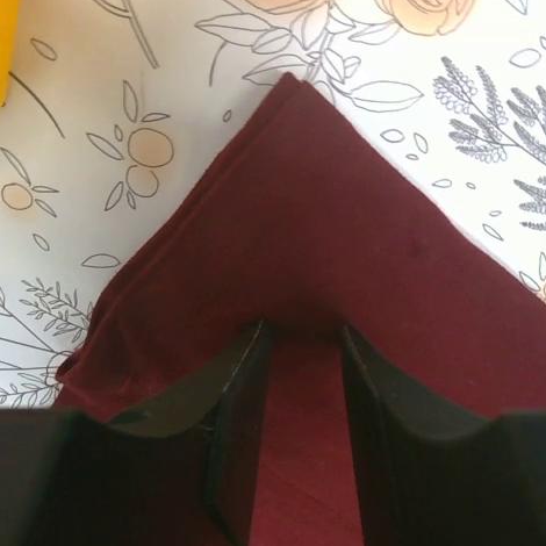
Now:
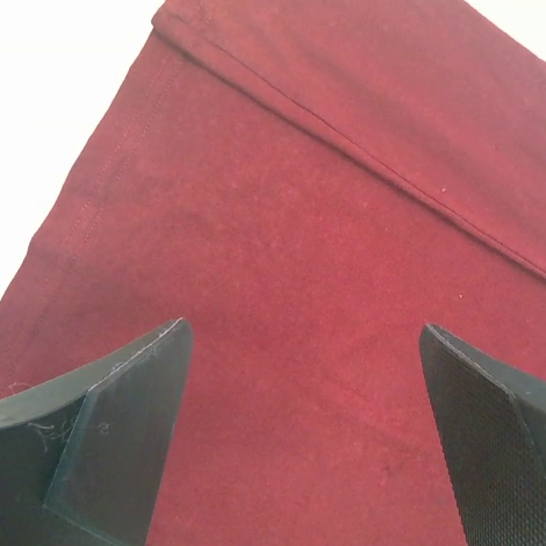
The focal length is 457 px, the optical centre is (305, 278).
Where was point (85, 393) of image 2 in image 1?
on the gripper
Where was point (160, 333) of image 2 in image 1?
on the gripper
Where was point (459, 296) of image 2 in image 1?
out of view
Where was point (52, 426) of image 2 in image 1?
on the gripper
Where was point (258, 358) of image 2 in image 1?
out of view
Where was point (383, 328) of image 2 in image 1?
out of view
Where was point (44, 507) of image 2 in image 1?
on the gripper
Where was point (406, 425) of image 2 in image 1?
out of view
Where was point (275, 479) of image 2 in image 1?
out of view
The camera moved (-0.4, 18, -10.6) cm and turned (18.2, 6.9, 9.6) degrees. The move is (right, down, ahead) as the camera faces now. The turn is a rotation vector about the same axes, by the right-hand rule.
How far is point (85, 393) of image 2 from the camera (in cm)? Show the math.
In image 1: it moves with the camera, so can't triangulate
Depth ≈ 8.7 cm
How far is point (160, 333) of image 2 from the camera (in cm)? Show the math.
In image 1: it moves with the camera, so can't triangulate
Depth ≈ 13.0 cm
